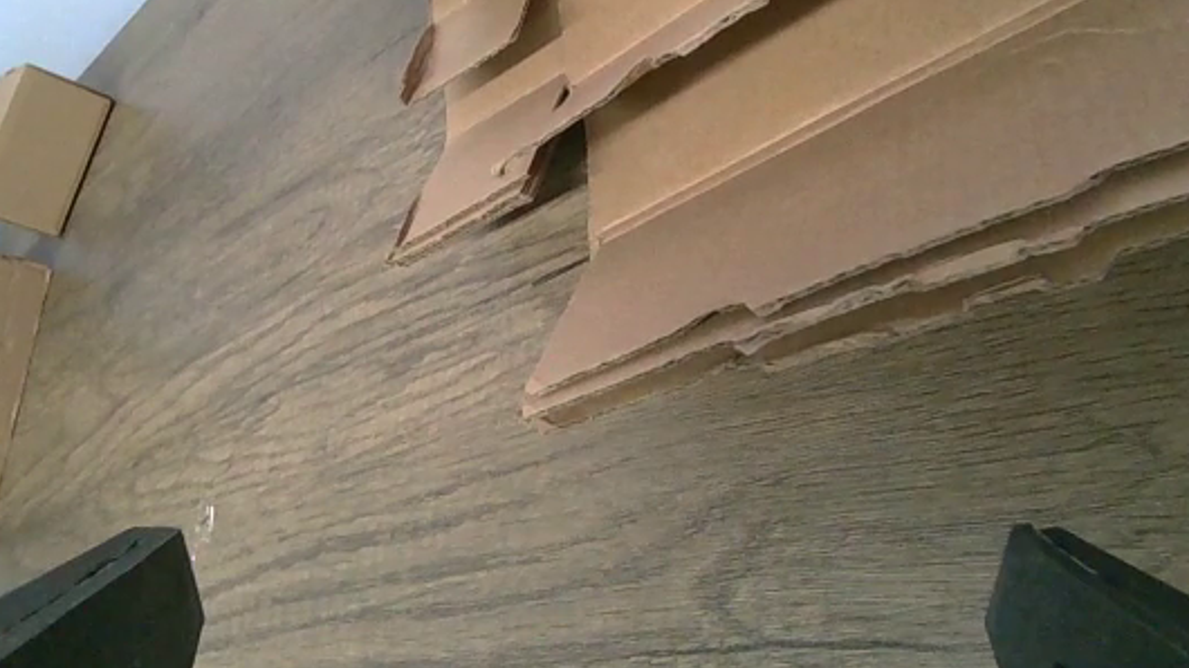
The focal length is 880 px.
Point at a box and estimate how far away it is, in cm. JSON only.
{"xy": [39, 124], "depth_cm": 62.1}
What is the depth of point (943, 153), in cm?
15.3
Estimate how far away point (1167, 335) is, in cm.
14.3
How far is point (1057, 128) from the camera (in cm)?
13.6
